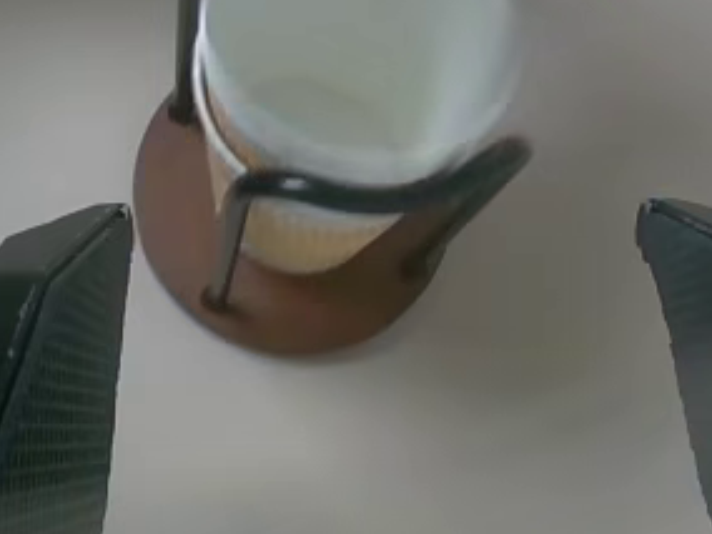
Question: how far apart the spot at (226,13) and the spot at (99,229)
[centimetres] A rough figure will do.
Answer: I get 15 cm.

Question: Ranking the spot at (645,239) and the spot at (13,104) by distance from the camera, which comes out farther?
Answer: The spot at (13,104) is deeper.

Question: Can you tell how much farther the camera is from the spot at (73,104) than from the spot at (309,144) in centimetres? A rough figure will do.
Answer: 11 cm more distance.

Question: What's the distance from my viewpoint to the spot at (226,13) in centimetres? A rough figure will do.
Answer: Maybe 23 cm.

